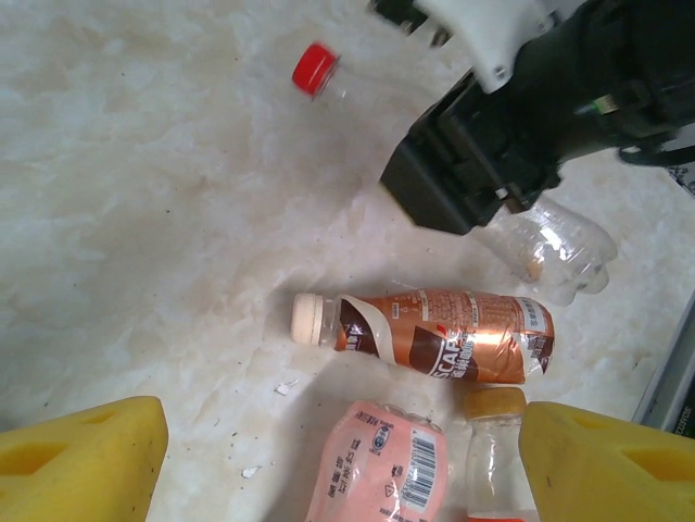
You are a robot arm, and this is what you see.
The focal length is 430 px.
Scanning the photo from top to bottom, do you reach the pink bottle @ (x=375, y=469) after the brown bottle @ (x=434, y=336)?
Yes
If I flick the orange cap @ (x=494, y=402) sideways toward whichever left-or-right border of the image is farthest, does it go left or right?
Left
Were the wrist camera rolled upside down about its lens axis, would the orange cap @ (x=494, y=402) show up to the right or left of the pink bottle @ (x=375, y=469)?
Left
